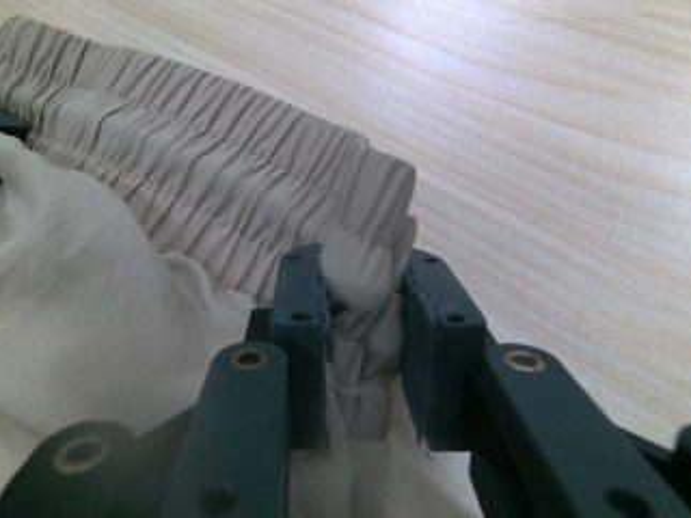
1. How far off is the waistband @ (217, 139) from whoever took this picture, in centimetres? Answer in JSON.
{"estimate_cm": 13}
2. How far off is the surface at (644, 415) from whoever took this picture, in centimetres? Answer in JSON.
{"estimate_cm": 11}
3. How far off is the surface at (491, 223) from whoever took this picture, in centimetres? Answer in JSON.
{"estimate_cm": 14}
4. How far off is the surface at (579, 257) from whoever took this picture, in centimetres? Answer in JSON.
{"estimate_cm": 13}
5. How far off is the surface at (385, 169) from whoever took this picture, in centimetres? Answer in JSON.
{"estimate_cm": 10}
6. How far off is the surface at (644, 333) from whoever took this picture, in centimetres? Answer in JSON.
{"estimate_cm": 12}
